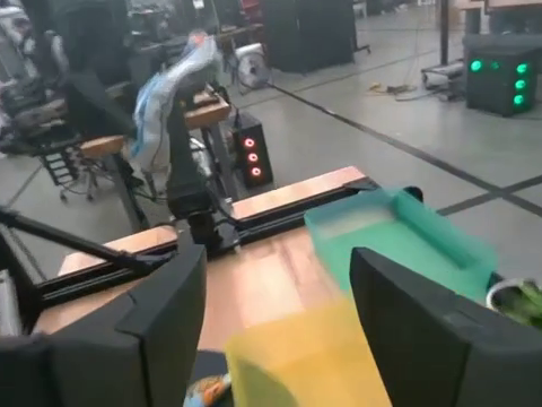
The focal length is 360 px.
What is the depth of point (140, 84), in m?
0.33
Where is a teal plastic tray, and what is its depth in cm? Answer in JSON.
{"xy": [378, 219], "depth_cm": 70.9}
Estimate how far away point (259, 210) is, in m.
0.86
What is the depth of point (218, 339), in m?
0.55
